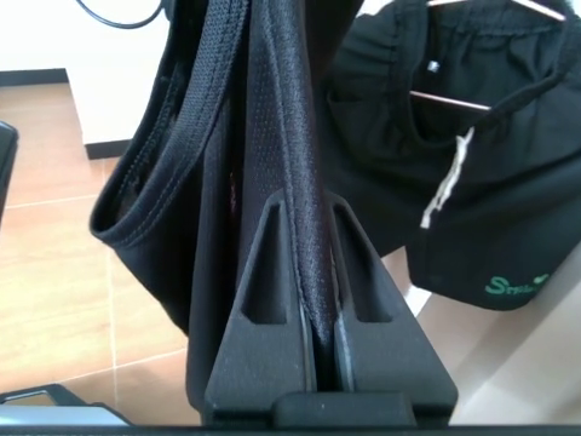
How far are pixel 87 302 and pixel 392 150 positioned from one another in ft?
3.805

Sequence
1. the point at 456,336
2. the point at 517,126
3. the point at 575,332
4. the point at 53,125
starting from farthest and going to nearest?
the point at 53,125
the point at 456,336
the point at 575,332
the point at 517,126

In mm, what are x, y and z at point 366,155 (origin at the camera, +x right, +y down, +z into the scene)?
(107, -89, 559)

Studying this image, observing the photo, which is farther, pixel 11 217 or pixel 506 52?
pixel 11 217

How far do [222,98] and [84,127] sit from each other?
1996 millimetres

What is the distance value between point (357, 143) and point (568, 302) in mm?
434

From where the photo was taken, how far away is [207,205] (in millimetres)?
156

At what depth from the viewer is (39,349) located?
1.137 meters

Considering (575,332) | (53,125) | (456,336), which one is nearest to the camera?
(575,332)

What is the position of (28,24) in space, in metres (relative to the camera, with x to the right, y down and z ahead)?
(-1.418, -1.045, 2.016)

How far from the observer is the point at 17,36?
2040 millimetres

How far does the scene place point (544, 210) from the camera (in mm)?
556

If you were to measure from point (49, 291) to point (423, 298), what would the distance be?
119.0cm

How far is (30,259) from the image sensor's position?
136.1 centimetres

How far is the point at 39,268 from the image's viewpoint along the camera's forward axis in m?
1.341

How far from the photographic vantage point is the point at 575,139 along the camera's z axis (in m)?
0.478

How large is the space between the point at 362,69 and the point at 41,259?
134.6 centimetres

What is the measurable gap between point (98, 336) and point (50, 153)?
3.527 feet

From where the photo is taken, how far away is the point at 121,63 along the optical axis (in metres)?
1.722

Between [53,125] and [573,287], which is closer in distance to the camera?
[573,287]

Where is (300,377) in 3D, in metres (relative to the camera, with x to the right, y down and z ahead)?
(0.002, 0.031, 0.076)

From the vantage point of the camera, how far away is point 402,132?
1.713 feet
